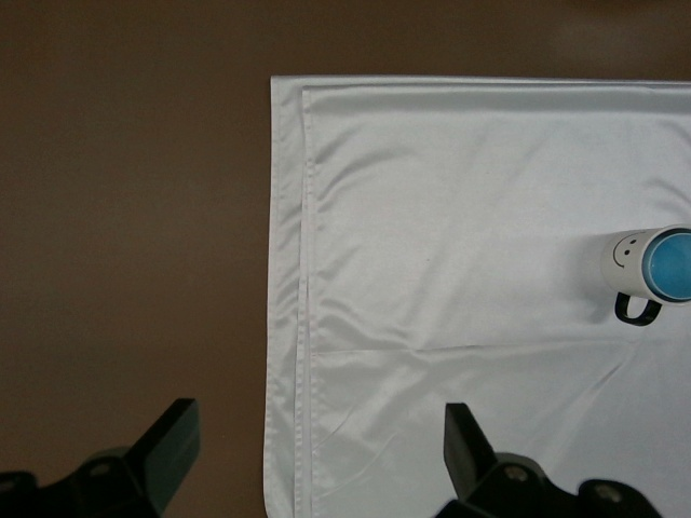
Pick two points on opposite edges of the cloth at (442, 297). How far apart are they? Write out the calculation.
Actual size ≈ 46.9 cm
Edges: (268, 297), (613, 297)
Size in pixels = 613 - 268 = 345 px
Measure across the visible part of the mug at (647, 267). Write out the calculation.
Actual size ≈ 10.6 cm
Edges: (643, 230), (654, 318)
Size in pixels = √((654 - 643)² + (318 - 230)²) = 89 px
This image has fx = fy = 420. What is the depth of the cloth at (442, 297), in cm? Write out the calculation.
Distance = focal length × actual size / size in pixels = 420 × 46.9 / 345 = 57.1 cm
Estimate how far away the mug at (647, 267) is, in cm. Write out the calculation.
Distance = focal length × actual size / size in pixels = 420 × 10.6 / 89 = 50.0 cm
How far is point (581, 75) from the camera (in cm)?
55.4
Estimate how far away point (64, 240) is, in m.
0.575
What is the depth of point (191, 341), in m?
0.578
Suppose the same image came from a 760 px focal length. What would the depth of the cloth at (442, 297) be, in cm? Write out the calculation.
Distance = focal length × actual size / size in pixels = 760 × 46.9 / 345 = 103.3 cm
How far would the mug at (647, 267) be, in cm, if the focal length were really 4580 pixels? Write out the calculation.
Distance = focal length × actual size / size in pixels = 4580 × 10.6 / 89 = 545.5 cm
